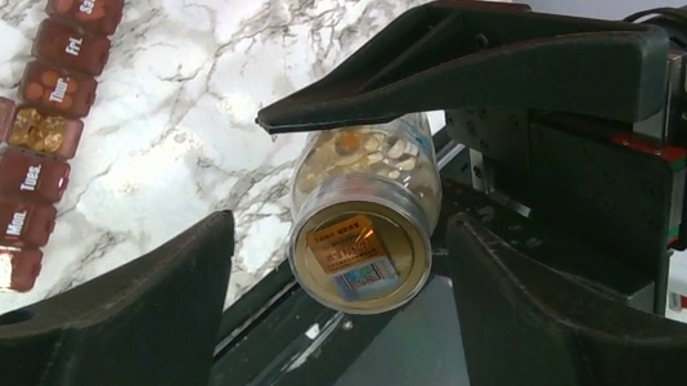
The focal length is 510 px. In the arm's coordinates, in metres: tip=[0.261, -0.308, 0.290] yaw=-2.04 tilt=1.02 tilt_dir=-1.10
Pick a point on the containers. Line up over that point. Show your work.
Containers: pixel (70, 46)
Spot straight below the gripper: (339, 220)
Error right in the image ≈ -0.009 m
Error up in the image ≈ 0.069 m
Image right, in the arm's axes = (cos(yaw), sin(yaw)) = (cos(-2.04), sin(-2.04)) = (-0.452, -0.892)
Image up, in the arm's axes = (-sin(yaw), cos(yaw)) = (0.892, -0.452)
Move = error right × image right + error up × image up = -0.009 × (-0.452, -0.892) + 0.069 × (0.892, -0.452) = (0.066, -0.023) m
Target = tip + move = (0.261, -0.308) + (0.066, -0.023) = (0.327, -0.331) m
Length of the move = √(0.066² + (-0.023)²) = 0.070 m
Lined up to begin with (within 0.02 m)? 0.070 ≥ 0.02, so no
